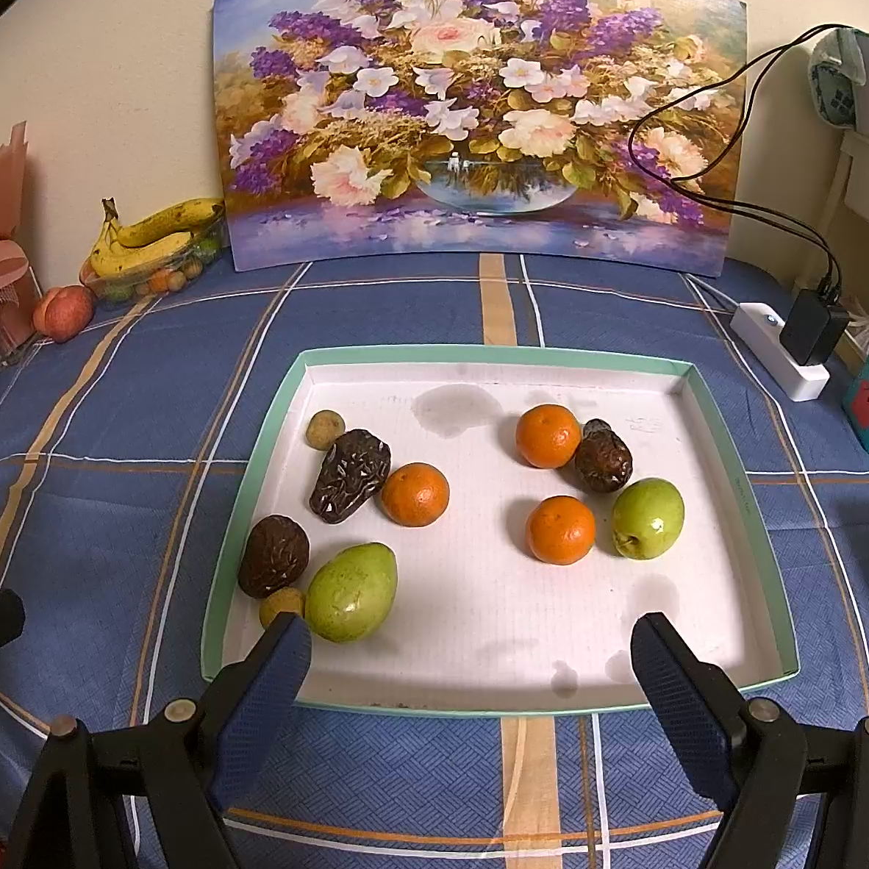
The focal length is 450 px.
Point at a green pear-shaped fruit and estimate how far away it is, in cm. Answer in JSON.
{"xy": [353, 589], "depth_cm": 19.2}
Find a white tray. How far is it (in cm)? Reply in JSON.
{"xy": [492, 628], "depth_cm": 21.7}
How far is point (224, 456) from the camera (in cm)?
28.1
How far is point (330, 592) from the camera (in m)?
0.191
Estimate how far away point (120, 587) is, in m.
0.220
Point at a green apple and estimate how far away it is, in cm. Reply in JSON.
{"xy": [647, 512], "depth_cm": 21.5}
